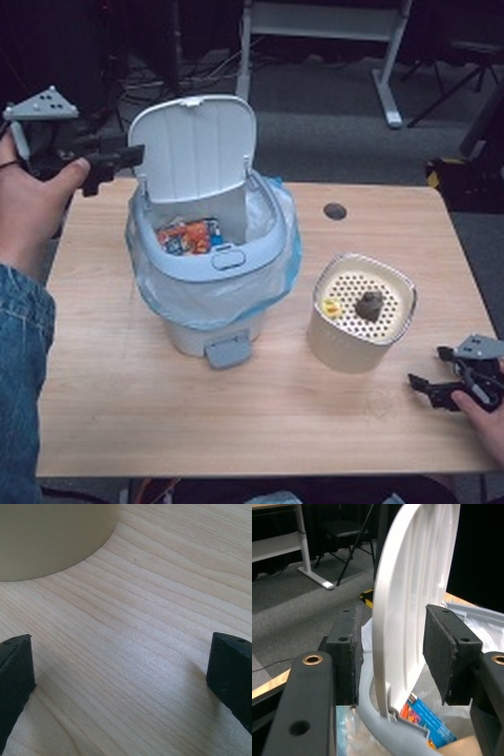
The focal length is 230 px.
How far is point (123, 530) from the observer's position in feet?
0.495

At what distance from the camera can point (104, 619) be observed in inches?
4.61

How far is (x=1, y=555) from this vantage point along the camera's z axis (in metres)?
0.106

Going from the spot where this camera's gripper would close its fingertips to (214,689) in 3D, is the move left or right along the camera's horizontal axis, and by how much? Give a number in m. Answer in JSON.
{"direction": "right", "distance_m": 0.040}

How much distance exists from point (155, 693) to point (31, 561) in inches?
3.52

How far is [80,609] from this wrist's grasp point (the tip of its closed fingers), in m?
0.028

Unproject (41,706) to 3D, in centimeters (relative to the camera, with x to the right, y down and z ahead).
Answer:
(-3.6, 3.2, 9.4)

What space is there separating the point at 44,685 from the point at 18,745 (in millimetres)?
25

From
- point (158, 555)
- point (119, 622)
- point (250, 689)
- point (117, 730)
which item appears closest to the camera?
point (250, 689)

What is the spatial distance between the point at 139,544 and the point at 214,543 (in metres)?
0.048

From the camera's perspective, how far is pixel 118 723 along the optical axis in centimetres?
9.4

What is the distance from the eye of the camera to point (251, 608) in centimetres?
12.9

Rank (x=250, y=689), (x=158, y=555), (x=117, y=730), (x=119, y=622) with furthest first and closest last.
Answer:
(x=158, y=555) > (x=119, y=622) > (x=117, y=730) > (x=250, y=689)

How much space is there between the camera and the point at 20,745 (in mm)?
86

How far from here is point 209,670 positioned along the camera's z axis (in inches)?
4.00

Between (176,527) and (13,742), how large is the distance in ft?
0.506

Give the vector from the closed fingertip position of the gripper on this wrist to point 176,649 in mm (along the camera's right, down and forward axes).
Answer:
(28, 3, 0)

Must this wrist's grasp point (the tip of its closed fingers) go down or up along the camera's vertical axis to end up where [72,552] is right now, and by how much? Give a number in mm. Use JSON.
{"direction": "up", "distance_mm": 49}

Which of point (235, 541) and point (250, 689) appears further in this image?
point (235, 541)

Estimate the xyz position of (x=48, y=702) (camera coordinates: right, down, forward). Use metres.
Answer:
(-0.033, 0.031, 0.095)

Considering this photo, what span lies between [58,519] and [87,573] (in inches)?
1.40

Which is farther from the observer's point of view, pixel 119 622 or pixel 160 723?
pixel 119 622

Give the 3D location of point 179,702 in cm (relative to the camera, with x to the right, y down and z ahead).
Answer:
(2.3, 3.1, 10.1)

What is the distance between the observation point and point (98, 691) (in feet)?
0.326

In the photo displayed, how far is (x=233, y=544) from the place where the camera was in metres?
0.152

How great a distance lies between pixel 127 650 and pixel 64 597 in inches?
1.77

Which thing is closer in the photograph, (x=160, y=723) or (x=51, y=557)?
(x=160, y=723)
